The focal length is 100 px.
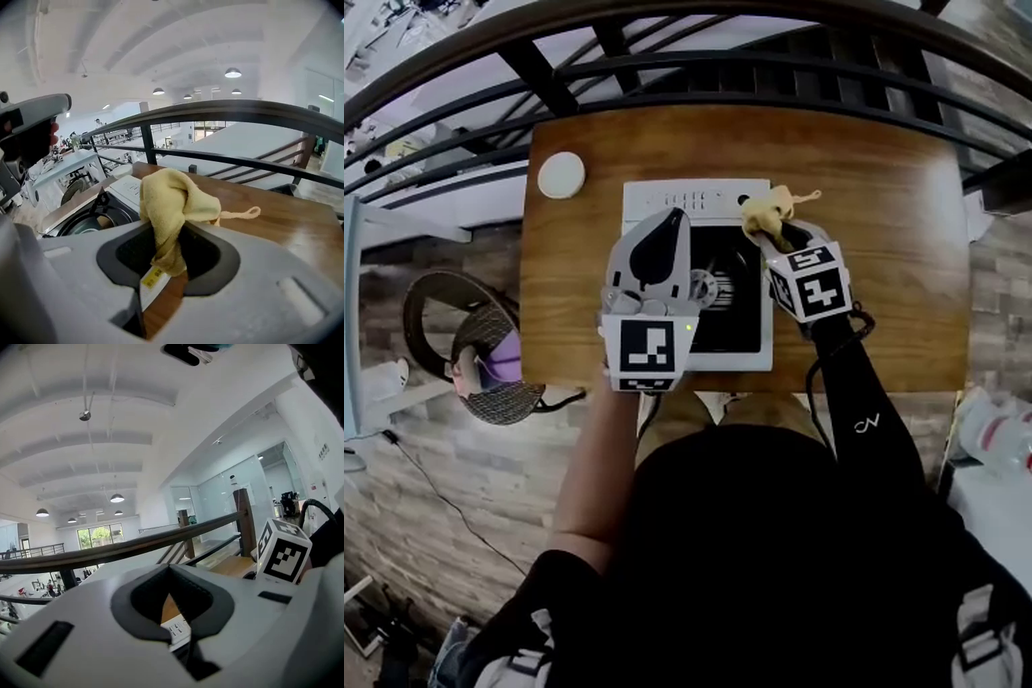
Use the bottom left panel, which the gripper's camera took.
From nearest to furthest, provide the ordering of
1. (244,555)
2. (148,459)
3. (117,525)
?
(244,555)
(148,459)
(117,525)

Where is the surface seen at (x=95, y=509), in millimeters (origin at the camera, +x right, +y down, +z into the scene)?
(-4387, -367, 4909)

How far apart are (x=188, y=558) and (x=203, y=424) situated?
2.601 meters

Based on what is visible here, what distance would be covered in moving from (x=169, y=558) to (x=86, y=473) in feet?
13.087

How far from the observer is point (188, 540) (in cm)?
226.0

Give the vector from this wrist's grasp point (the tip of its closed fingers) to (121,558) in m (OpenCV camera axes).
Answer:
(-0.238, 0.144, 0.309)

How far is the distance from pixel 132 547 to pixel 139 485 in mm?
4812

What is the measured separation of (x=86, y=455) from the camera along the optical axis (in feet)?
7.564

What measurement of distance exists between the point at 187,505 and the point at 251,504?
87.76 inches

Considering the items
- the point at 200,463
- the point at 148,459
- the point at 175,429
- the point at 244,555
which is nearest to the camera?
the point at 244,555

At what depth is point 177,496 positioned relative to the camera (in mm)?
3839

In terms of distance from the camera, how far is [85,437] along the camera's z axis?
177.4 cm

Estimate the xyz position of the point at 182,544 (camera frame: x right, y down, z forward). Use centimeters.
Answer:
(25.4, 64.9, 224.3)

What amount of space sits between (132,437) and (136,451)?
582 mm

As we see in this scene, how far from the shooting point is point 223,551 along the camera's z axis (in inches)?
100.98

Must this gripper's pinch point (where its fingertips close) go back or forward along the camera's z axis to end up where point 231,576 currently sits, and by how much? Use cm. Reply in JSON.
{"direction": "forward", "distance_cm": 32.7}

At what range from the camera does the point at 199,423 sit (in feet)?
4.169

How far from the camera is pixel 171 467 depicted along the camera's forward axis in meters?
2.156

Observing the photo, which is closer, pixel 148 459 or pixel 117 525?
pixel 148 459

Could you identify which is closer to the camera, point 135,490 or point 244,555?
point 244,555

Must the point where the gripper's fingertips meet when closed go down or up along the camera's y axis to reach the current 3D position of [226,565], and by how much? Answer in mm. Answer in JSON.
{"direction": "down", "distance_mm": 253}

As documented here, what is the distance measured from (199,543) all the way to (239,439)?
12.156 feet

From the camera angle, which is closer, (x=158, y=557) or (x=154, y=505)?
(x=158, y=557)

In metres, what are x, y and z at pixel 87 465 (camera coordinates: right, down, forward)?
(-2.952, -1.804, 2.690)

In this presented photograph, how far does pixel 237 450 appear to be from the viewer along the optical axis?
2.377 m

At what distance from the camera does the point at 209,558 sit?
7.895ft

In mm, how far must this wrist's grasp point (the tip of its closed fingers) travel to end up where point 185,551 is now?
2273
